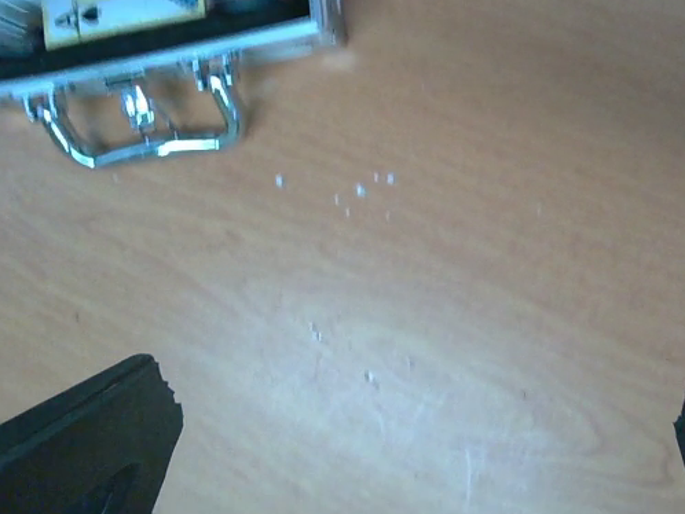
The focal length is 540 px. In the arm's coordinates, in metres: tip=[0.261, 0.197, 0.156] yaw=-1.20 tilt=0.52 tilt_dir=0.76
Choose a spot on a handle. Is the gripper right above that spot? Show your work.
Handle: at (47, 110)
Where the gripper would land: (499, 279)
Offset right in the image ~ -0.217 m
Offset up in the image ~ 0.078 m
Image right, in the arm's axes = (cos(yaw), sin(yaw)) = (cos(-1.20), sin(-1.20)) = (0.362, -0.932)
Image up, in the arm's axes = (-sin(yaw), cos(yaw)) = (0.932, 0.362)
Move = offset right * image right + offset up * image up = -0.217 * (0.362, -0.932) + 0.078 * (0.932, 0.362) = (-0.006, 0.230) m
Target = tip + move = (0.261, 0.197) + (-0.006, 0.230) = (0.255, 0.427) m
Distance to move = sqrt((-0.006)**2 + 0.230**2) = 0.230 m
Lined up (within 0.02 m)? 0.230 >= 0.02, so no
